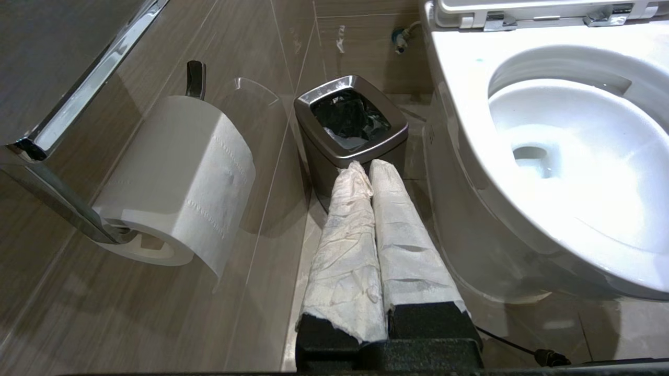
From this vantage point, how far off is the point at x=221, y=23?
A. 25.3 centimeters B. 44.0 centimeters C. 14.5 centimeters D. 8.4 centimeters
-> B
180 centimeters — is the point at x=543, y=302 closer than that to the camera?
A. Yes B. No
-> A
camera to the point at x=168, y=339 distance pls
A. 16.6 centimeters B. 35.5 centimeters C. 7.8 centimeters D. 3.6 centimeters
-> B
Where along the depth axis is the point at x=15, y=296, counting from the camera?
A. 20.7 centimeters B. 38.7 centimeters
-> A
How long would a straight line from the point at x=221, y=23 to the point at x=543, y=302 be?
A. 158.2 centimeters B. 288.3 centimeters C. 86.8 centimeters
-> C
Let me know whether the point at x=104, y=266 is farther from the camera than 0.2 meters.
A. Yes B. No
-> A
